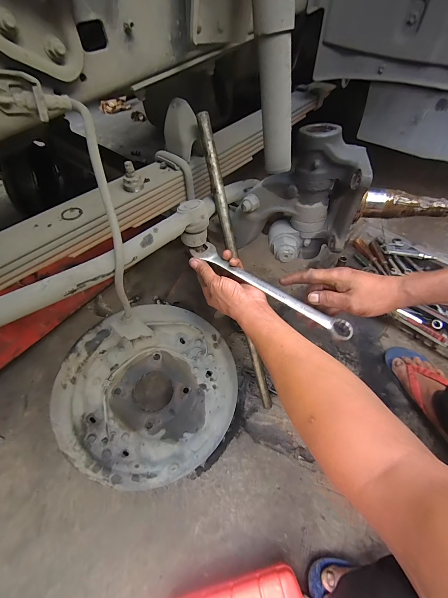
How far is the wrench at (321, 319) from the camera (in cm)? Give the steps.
Edge pixels: (198, 248), (351, 337)
Physical size parallel to the image plane ~ 28.0 cm
Size in the image = sqrt((351 - 198)**2 + (337 - 248)**2) = 177 px
Focal length ~ 270 px
Distance = focal length * physical size / size in the image = 270 * 28.0 / 177 = 42.7 cm
